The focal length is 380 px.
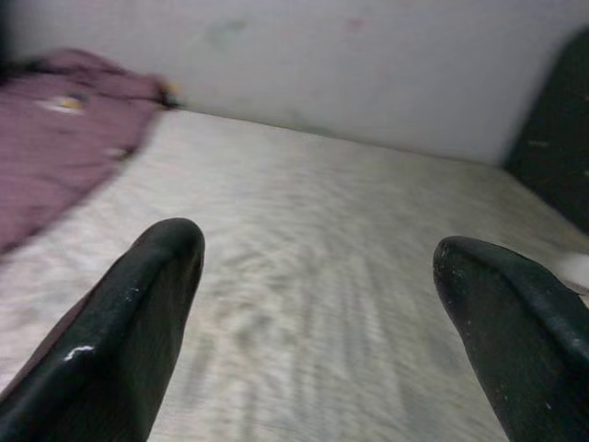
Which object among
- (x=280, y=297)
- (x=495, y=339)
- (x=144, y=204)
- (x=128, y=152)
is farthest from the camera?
(x=128, y=152)

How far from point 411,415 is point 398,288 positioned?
253mm

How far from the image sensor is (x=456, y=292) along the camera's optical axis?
9.2cm

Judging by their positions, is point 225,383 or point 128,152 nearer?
point 225,383

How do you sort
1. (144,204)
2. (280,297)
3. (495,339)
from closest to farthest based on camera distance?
(495,339) → (280,297) → (144,204)

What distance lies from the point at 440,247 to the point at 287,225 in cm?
70.0

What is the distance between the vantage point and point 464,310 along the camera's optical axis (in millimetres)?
88

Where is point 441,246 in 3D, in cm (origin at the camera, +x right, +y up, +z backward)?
(3.9, -0.7, -10.1)

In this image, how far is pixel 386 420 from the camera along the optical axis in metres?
0.459

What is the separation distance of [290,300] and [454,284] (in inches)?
20.81

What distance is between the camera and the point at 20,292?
0.523 metres

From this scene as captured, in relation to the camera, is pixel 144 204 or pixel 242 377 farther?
pixel 144 204

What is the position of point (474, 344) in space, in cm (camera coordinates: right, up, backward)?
(4.0, -2.8, -8.3)

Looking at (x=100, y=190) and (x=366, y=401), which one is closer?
(x=366, y=401)

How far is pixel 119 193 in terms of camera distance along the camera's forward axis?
786mm

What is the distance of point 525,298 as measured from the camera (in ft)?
0.219

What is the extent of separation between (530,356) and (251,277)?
23.17 inches

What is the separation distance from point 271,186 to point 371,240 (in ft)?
0.943

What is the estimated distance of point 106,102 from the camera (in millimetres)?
1097

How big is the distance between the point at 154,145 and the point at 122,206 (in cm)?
32.2

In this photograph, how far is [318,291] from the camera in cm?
63.9

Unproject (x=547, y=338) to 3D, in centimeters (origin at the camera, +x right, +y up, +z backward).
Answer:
(4.1, -2.0, -6.1)

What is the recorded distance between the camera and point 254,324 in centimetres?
55.0
